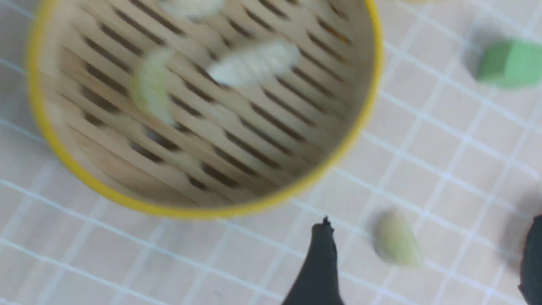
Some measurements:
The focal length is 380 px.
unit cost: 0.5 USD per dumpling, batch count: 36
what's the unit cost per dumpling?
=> 0.5 USD
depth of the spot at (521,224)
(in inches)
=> 14
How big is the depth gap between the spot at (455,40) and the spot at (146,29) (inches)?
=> 3
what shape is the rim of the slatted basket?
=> The rim is round.
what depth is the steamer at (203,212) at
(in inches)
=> 10
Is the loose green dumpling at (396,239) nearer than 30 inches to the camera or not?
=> yes
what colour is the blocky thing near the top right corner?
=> It's green.
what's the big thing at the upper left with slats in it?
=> a steamer basket
